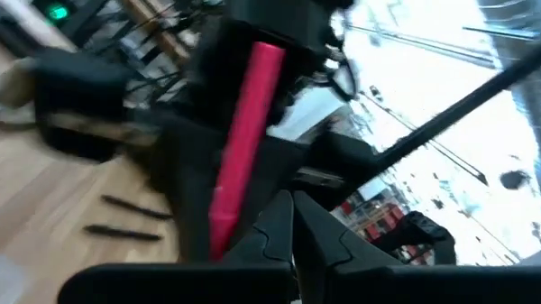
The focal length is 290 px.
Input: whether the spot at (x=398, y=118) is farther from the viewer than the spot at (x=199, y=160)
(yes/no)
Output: Yes
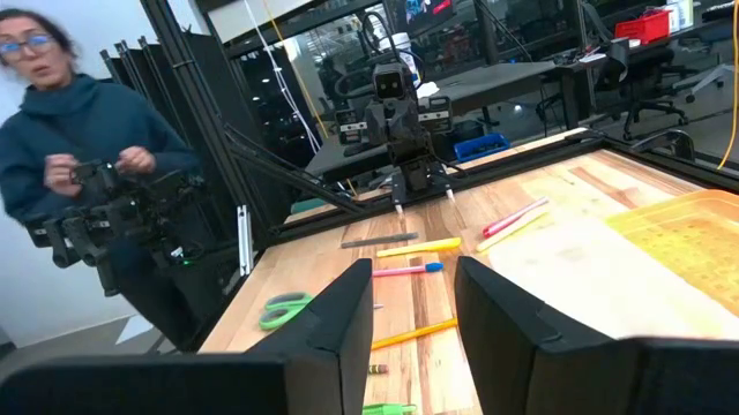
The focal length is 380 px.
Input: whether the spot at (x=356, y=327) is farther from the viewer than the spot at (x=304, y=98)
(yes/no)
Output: No
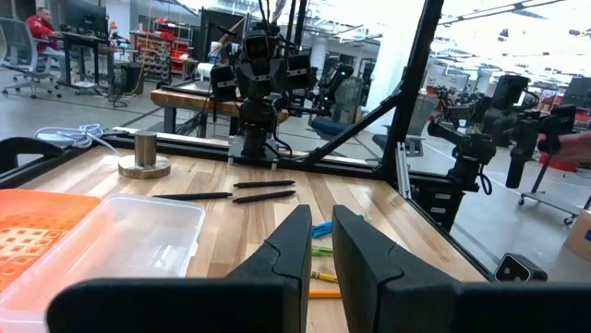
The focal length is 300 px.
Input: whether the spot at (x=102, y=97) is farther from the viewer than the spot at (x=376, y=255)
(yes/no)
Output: Yes
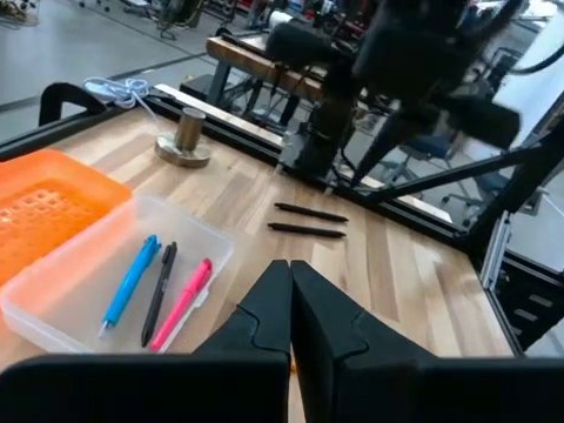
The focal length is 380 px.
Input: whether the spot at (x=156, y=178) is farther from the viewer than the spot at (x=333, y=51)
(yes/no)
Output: Yes
